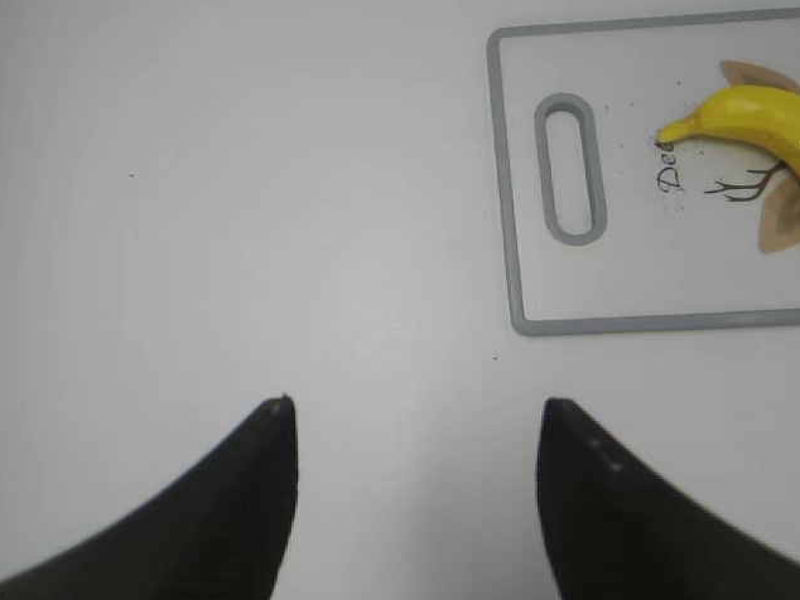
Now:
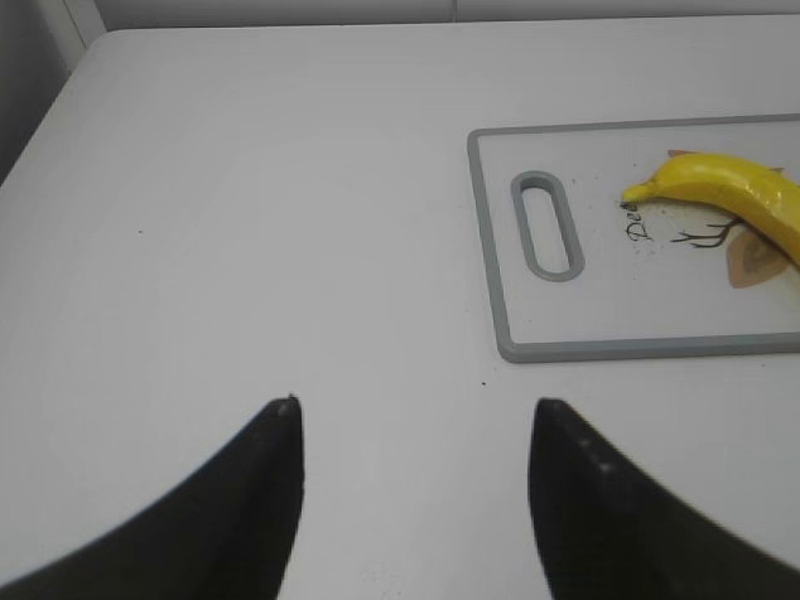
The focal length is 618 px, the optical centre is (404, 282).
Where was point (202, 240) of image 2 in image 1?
[200, 185]
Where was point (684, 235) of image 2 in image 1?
[720, 184]
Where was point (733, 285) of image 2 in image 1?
[762, 249]
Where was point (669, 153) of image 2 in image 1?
[722, 66]
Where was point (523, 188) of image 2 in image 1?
[547, 114]
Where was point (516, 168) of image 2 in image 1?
[543, 89]
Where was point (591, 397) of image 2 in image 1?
[598, 377]
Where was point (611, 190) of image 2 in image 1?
[647, 124]
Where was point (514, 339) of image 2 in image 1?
[527, 316]
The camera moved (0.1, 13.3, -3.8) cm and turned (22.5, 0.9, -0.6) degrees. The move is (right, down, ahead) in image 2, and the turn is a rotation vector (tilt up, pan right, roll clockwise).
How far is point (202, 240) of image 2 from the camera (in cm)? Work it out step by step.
In image 1: (200, 185)
Lens distortion: small
Without the rotation = (200, 185) rotated by (-22.5, -0.9, 0.6) degrees = (186, 429)
Disparity in y = 429 − 240 = 189 px
Pixels from centre = 429 − 282 = 147 px
Depth = (focal length × move down − pixels from centre × move ahead) ÷ disparity = (618 × 13.3 − 147 × (-3.8)) ÷ 189 = (8219.4 − (-558.6)) ÷ 189 = 8778 ÷ 189 = 46.4 cm
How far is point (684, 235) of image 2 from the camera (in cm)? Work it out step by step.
In image 1: (720, 184)
Lens distortion: small
Without the rotation = (720, 184) rotated by (-22.5, -0.9, 0.6) degrees = (713, 433)
Disparity in y = 433 − 235 = 198 px
Pixels from centre = 433 − 282 = 151 px
Depth = (focal length × move down − pixels from centre × move ahead) ÷ disparity = (618 × 13.3 − 151 × (-3.8)) ÷ 198 = (8219.4 − (-573.8)) ÷ 198 = 8793.2 ÷ 198 = 44.4 cm
